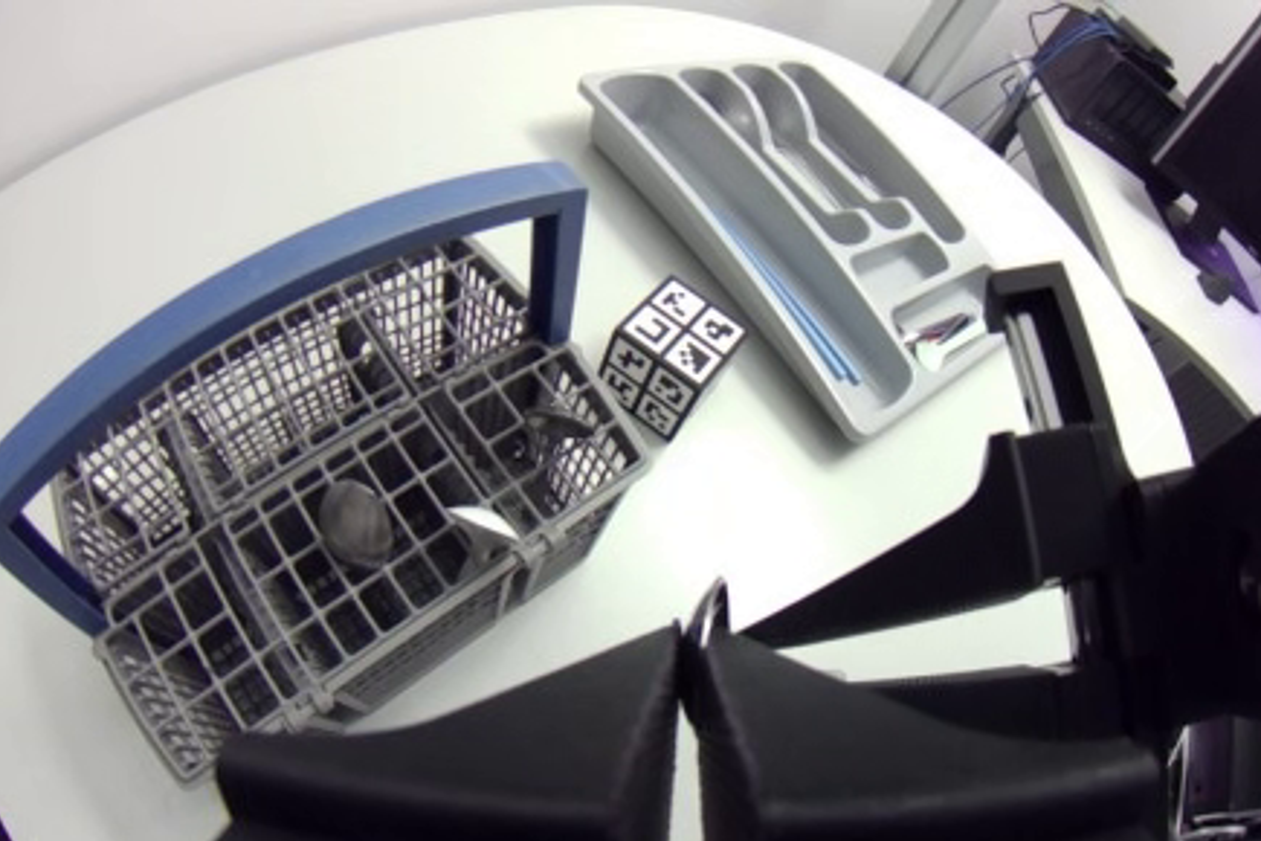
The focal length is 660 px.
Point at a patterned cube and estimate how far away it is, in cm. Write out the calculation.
Location: (676, 337)
Opposite edges: (620, 323), (705, 384)
Size in the image = sqrt((705 - 620)^2 + (384 - 323)^2) = 105 px
Real size ≈ 5.8 cm
Distance = focal length * real size / size in the image = 660 * 5.8 / 105 = 36.5 cm
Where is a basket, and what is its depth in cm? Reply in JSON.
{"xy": [355, 363], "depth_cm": 23.4}
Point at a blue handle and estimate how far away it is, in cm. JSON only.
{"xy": [453, 207], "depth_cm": 16.1}
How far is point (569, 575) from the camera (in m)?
0.348
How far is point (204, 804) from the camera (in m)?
0.232
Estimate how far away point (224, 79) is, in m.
0.431
